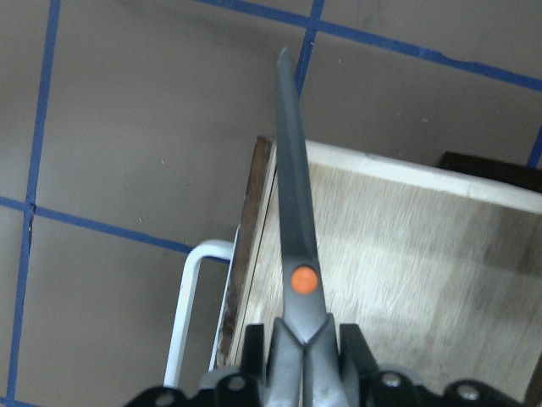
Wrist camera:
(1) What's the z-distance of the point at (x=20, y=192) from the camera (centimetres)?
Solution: That's 40.3 cm.
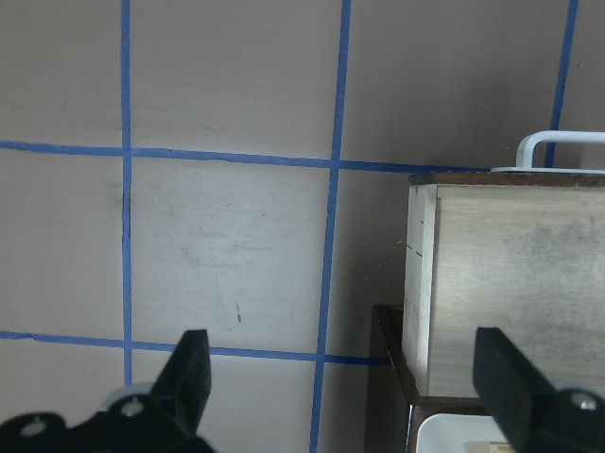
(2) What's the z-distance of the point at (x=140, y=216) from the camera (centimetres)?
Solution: That's 51.9 cm.
